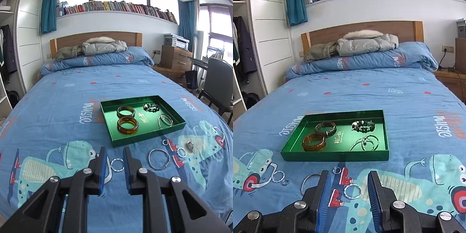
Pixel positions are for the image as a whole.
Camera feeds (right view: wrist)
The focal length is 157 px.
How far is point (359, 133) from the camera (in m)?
0.50
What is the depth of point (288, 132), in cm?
57.2
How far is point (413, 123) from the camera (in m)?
0.52
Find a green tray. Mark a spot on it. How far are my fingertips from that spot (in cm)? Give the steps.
Where the fingertips would meet: pixel (350, 177), depth ~ 12.9 cm
Green tray: pixel (335, 156), depth ~ 40.0 cm
Forward = object depth - fingertip depth = 40.0 - 12.9 = 27.1 cm
Right of the fingertips ~ -3.6 cm
Down from the fingertips ~ 2.3 cm
Total distance = sqrt(forward**2 + right**2 + down**2) = sqrt(27.1**2 + (-3.6)**2 + 2.3**2) = 27.4 cm
